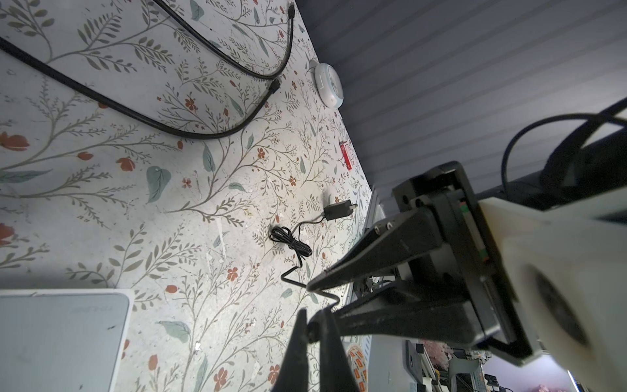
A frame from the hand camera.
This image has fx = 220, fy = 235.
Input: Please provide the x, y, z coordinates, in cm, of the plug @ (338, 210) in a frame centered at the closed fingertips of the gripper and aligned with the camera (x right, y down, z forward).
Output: (5.1, -2.5, 34.5)
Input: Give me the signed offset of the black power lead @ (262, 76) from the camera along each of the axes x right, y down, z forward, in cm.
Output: (-8.4, -18.3, 36.1)
